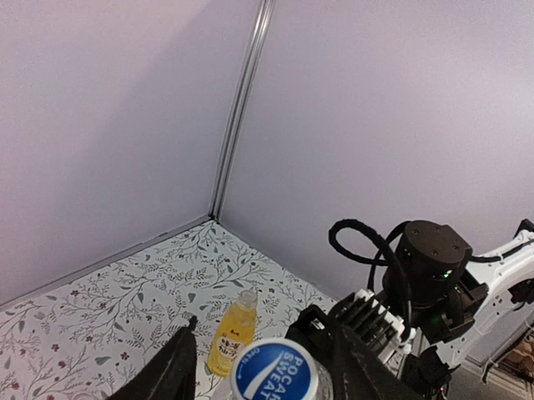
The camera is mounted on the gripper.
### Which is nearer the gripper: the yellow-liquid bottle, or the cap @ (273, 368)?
Of the yellow-liquid bottle and the cap @ (273, 368), the manipulator's fingertips sit nearer to the cap.

